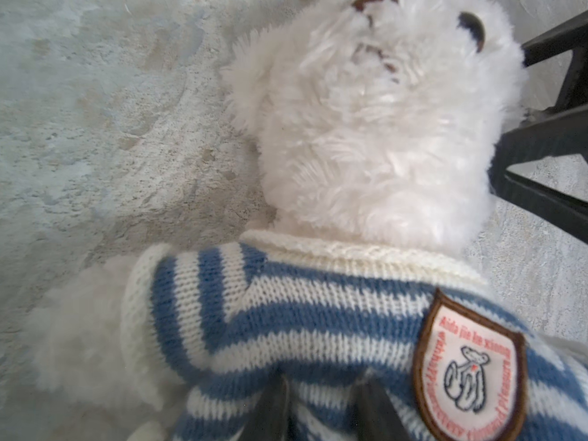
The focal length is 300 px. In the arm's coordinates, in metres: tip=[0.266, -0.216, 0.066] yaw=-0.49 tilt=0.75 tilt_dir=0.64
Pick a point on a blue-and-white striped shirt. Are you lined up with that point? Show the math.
Blue-and-white striped shirt: at (279, 307)
Where the gripper would land if lowered straight down: (318, 386)
Gap right in the picture ~ -0.014 m
Gap up in the picture ~ 0.023 m
Picture right, in the arm's axes = (cos(yaw), sin(yaw)) = (cos(-0.49), sin(-0.49)) = (0.882, -0.471)
Picture up, in the arm's axes = (-sin(yaw), cos(yaw)) = (0.471, 0.882)
Move = gap right * picture right + gap up * picture up = -0.014 * (0.882, -0.471) + 0.023 * (0.471, 0.882) = (-0.002, 0.027) m
Target = tip + move = (0.266, -0.216) + (-0.002, 0.027) = (0.264, -0.189) m
Length of the move = sqrt((-0.002)**2 + 0.027**2) = 0.027 m
Lined up (within 0.02 m)? 0.027 >= 0.02, so no
